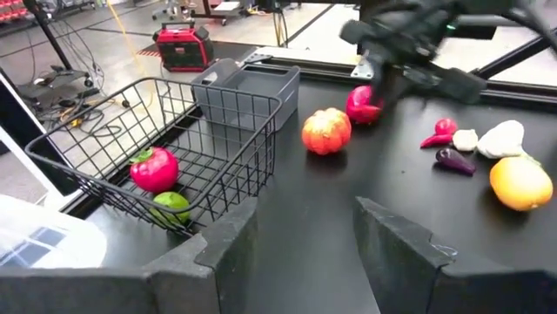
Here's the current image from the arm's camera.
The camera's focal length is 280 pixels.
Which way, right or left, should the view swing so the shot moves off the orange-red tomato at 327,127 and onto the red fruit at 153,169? Left.
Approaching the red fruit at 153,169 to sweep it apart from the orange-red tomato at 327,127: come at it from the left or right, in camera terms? Right.
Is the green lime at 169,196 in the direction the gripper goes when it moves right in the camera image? No.
